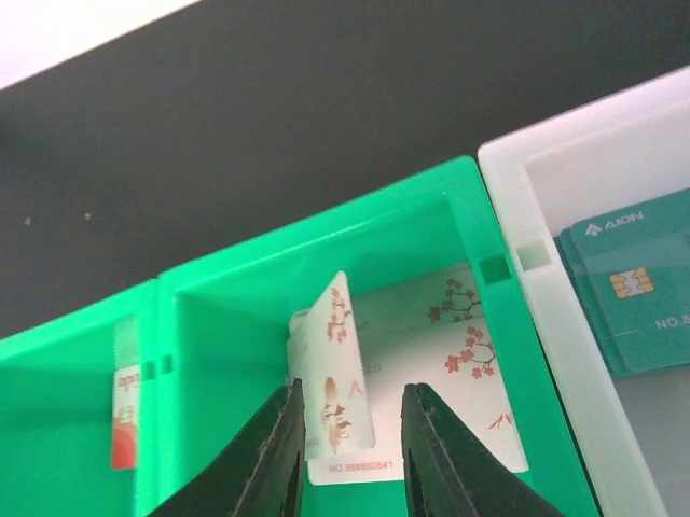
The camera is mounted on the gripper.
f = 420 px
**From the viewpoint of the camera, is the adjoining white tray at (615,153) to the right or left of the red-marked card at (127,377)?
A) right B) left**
A) right

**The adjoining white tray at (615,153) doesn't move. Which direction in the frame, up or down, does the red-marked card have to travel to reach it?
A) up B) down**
A) up

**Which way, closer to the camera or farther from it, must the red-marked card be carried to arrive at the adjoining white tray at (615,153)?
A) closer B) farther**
A) closer

